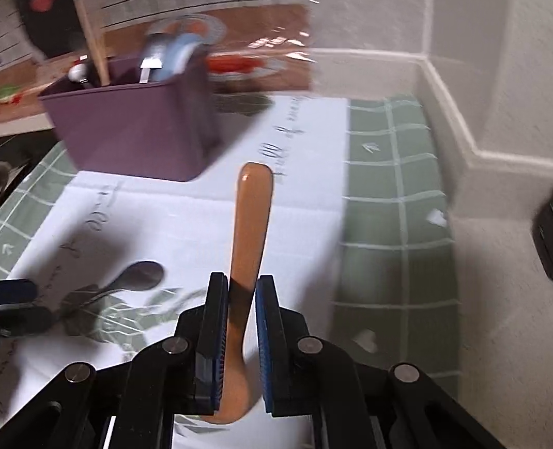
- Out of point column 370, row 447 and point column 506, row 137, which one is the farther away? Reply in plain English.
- Between point column 506, row 137 and point column 370, row 447, the one that lies farther from the camera is point column 506, row 137.
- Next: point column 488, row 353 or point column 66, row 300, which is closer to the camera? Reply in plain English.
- Looking at point column 488, row 353 and point column 66, row 300, the camera sits closer to point column 488, row 353.
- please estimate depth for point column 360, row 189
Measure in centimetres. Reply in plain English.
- From where the picture was taken, point column 360, row 189 is about 26.8 centimetres away.
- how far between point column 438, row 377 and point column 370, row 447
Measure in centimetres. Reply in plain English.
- Straight-line distance, point column 438, row 377 to point column 370, row 447: 14.1 centimetres.
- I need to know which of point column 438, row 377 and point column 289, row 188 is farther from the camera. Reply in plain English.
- Between point column 438, row 377 and point column 289, row 188, the one lying at greater depth is point column 289, row 188.
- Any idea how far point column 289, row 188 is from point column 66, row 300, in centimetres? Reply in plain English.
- Taking depth into account, point column 289, row 188 and point column 66, row 300 are 21.6 centimetres apart.
